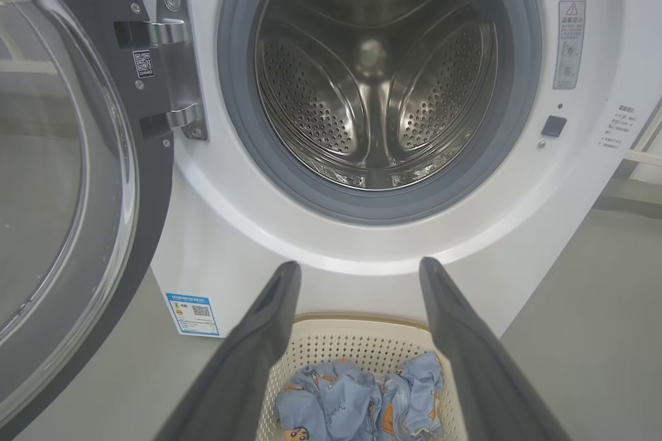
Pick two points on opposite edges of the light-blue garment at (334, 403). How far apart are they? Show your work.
Actual size ≈ 22.0 cm
Edge pixels: (276, 409), (434, 395)
Apparent size = √((434 - 276)² + (409 - 395)²) = 159 px
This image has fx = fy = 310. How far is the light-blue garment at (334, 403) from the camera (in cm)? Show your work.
Depth = focal length × actual size / apparent size = 310 × 22.0 / 159 = 42.9 cm
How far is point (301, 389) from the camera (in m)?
0.453
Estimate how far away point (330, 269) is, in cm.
43.0
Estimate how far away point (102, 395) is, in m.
0.437
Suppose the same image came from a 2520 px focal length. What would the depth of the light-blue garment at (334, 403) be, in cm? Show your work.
Depth = focal length × actual size / apparent size = 2520 × 22.0 / 159 = 348.7 cm
